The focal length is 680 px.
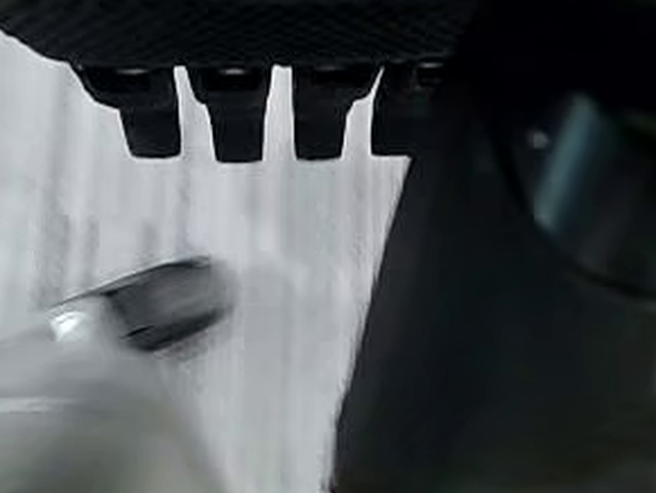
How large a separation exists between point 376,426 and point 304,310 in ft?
1.95

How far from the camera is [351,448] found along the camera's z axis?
7.4 centimetres

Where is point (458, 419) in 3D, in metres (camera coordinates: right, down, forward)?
(0.011, 0.015, 0.061)

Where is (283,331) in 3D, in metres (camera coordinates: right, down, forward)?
(-0.042, 0.081, 0.654)

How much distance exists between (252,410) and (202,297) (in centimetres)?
11.5

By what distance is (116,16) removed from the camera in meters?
0.07

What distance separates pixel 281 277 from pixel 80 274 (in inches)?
7.52

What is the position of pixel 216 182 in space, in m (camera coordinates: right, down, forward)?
(-0.111, -0.065, 0.671)

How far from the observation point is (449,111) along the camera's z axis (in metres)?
0.06

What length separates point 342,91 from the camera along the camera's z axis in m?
0.11

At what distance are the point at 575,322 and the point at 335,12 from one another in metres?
0.04

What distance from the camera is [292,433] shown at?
636mm

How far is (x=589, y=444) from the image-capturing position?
5.8 centimetres

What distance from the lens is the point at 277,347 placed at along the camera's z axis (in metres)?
0.65

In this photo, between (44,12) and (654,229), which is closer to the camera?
(654,229)

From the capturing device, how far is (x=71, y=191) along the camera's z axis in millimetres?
639

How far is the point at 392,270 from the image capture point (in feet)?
0.22

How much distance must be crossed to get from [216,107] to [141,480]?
0.11 metres
